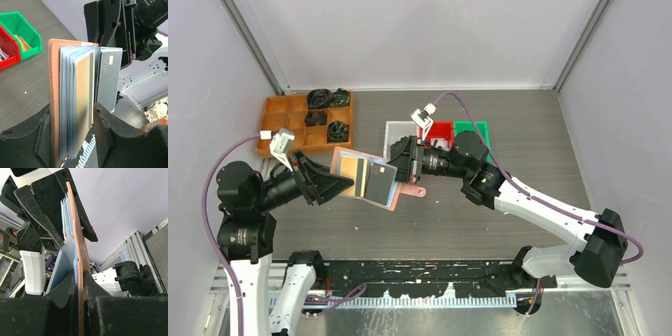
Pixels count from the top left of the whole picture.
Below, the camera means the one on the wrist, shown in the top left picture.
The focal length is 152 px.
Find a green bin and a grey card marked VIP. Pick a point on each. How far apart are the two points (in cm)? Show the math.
Green bin: at (34, 43), depth ≈ 63.8 cm
Grey card marked VIP: at (109, 75), depth ≈ 18.5 cm
Gap in the image plane ≈ 27.5 cm
Depth gap = 63.8 − 18.5 = 45.3 cm
Total distance = √(gap in the image plane² + depth gap²) = √(27.5² + 45.3²) = 53.0 cm
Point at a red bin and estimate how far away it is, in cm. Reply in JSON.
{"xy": [4, 63], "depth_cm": 49.9}
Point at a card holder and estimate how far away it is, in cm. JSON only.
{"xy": [54, 91], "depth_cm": 9.8}
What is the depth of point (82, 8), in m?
0.84
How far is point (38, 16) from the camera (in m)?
0.81
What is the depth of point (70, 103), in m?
0.11
